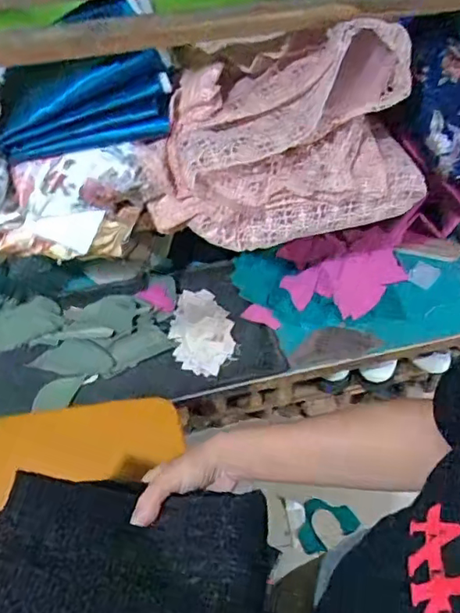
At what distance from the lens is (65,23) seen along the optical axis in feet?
2.108

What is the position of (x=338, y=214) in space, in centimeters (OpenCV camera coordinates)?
(13.0, -11.1, 65.0)

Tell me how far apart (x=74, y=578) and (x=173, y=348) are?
455mm

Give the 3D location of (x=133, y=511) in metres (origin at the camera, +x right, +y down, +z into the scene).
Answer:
(-0.081, 0.172, 0.461)

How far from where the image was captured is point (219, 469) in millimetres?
508

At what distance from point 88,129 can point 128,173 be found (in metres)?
0.062

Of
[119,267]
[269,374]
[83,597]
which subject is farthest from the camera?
[119,267]

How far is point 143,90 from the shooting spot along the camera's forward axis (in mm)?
573

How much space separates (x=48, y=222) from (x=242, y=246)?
0.229 meters

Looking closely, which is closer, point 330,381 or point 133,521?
point 133,521

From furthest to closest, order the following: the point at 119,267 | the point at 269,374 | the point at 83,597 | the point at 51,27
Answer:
the point at 119,267 > the point at 269,374 > the point at 51,27 > the point at 83,597

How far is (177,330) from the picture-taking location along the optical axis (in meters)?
0.869

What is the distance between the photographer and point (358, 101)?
0.601 m

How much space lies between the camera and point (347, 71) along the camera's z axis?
1.836 feet

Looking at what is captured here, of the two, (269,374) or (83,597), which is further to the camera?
(269,374)

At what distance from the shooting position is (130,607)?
0.413 metres

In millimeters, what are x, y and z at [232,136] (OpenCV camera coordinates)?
(3, -189, 604)

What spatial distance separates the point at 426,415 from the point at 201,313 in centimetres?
50.8

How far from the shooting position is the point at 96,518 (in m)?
0.448

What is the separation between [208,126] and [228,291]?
0.362 metres

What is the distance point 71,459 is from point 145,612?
278 millimetres

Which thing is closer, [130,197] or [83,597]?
[83,597]

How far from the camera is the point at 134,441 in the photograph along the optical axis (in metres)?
0.656
